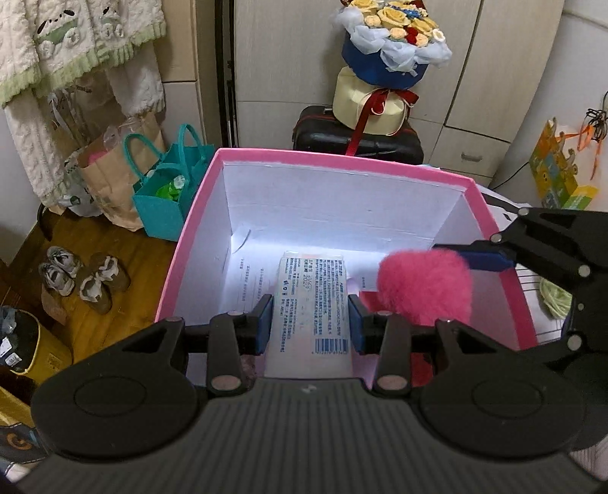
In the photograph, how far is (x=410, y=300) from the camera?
0.466 feet

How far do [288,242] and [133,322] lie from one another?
90.4 cm

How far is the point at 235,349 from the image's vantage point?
7.7 centimetres

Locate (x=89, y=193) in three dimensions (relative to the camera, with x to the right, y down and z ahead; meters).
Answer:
(-0.801, -0.149, 0.815)

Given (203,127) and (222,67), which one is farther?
(203,127)

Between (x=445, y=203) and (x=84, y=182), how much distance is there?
1081 millimetres

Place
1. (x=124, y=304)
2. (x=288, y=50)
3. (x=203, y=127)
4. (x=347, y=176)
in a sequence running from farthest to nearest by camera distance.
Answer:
(x=203, y=127) → (x=124, y=304) → (x=288, y=50) → (x=347, y=176)

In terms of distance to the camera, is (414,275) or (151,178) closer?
(414,275)

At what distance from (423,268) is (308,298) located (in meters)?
0.066

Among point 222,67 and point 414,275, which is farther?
point 222,67

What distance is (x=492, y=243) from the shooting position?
5.64 inches

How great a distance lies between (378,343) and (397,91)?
0.653m

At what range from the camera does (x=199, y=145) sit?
2.621 feet

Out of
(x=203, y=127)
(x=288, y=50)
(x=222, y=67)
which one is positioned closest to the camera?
(x=288, y=50)

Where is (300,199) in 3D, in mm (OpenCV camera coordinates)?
(-5, -28, 227)

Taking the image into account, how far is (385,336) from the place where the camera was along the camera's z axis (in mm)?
86

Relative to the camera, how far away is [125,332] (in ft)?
2.709

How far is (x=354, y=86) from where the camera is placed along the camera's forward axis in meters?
0.609

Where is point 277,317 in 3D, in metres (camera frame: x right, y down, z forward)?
(-0.014, 0.041, 0.136)

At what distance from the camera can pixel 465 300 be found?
0.136m

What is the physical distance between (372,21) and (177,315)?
1.921ft

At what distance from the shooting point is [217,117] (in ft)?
3.504

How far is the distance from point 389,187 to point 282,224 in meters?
0.098
